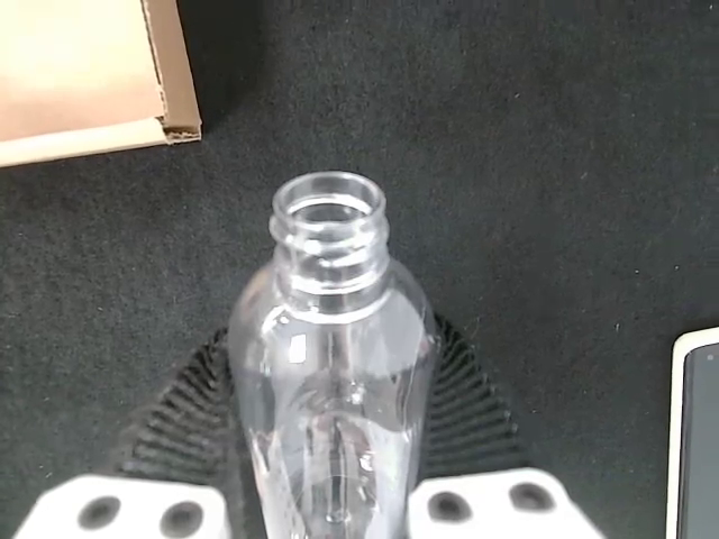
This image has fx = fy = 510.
measured depth of point (270, 221) - 20.9 centimetres
point (518, 247) camera depth - 22.0 centimetres
camera-to-point (36, 286) distance - 21.1 centimetres
straight-line distance point (451, 69) to point (619, 374) - 15.9 centimetres
3D distance between point (518, 247) and point (647, 494) - 15.2 centimetres
farther from camera (point (190, 111) vs point (647, 494)) - point (647, 494)
3D distance between point (36, 286) and point (270, 221) - 10.0 centimetres
